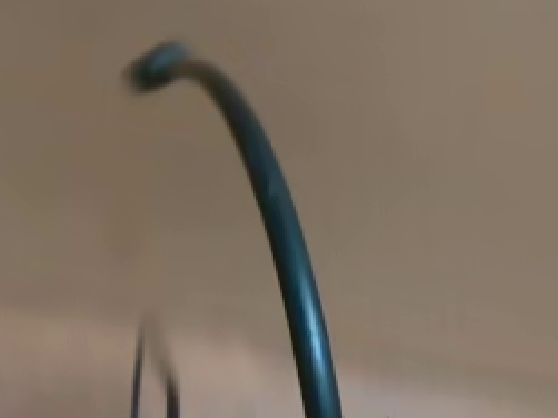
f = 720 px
Give the depth of point 16,83 relative to the camera. Use a full sentence.
Answer:
In camera coordinates, point 16,83 has a depth of 343 mm.
how far is point 218,394 from point 87,105 in real life
Use a full sentence.
Answer:
A string stretched from point 87,105 to point 218,394 would measure 227 mm.
Distance between point 50,56 and point 352,183 please
Use a full sentence.
Answer:
The actual distance between point 50,56 and point 352,183 is close to 152 mm.
how far apart point 523,319 and point 452,223
Use a full sentence.
Answer:
The 3D distance between point 523,319 and point 452,223 comes to 114 mm.
In terms of distance from the camera, does point 218,394 exceed point 50,56? (Y/N)
Answer:
Y
